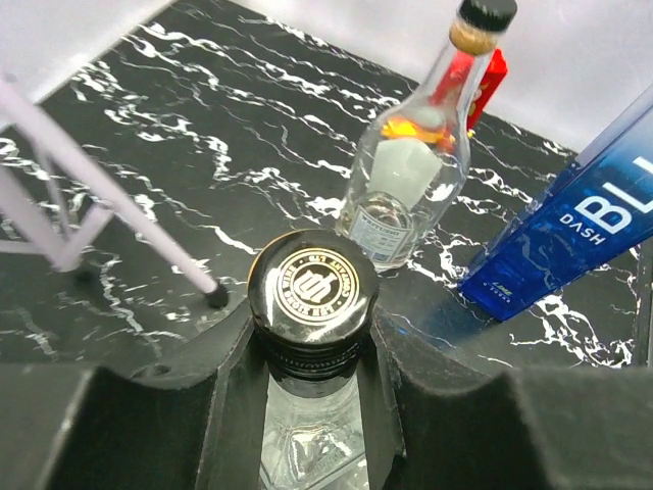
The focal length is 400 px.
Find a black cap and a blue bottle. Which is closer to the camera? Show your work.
Black cap: pixel (493, 15), depth ≈ 20.2 cm
Blue bottle: pixel (593, 214), depth ≈ 26.1 cm
Depths: 20.2 < 26.1
Closer to the camera: black cap
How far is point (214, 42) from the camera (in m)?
0.544
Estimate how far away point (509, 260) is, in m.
0.336
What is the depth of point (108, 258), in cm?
37.8
